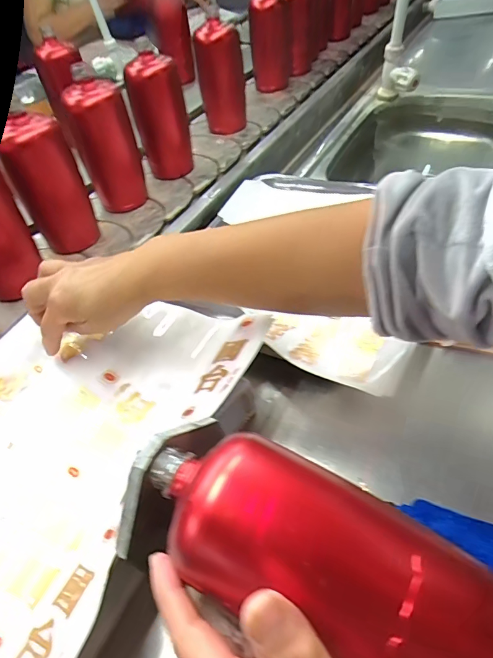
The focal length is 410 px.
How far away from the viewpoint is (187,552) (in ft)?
0.659

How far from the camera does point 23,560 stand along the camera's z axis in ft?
0.927

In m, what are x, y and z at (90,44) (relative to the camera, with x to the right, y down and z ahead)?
(-0.448, -0.813, 1.167)

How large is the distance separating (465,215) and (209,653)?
25.0cm

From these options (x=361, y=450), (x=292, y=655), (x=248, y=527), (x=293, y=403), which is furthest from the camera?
(x=293, y=403)

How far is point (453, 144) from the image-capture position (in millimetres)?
770

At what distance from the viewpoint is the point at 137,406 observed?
1.157 ft

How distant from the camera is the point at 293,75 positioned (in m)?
1.047

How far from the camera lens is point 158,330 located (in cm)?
42.2

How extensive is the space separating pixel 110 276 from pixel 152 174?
450 millimetres

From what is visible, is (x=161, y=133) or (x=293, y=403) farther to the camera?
(x=161, y=133)

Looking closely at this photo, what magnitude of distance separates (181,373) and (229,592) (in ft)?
0.693

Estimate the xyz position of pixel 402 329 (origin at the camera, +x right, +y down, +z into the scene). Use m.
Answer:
(0.103, 0.000, 0.269)

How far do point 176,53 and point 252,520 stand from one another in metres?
1.172

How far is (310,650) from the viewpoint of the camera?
153 mm

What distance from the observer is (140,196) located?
0.648 m

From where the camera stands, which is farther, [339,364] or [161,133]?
[161,133]

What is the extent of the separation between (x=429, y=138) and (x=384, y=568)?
85.3 centimetres

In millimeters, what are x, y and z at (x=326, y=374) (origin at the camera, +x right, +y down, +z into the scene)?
(72, 41, 368)

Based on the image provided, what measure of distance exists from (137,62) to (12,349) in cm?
46.9

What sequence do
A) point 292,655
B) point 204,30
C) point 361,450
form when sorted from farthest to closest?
point 204,30 → point 361,450 → point 292,655

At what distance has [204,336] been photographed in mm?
403

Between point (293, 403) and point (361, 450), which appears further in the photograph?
point (293, 403)
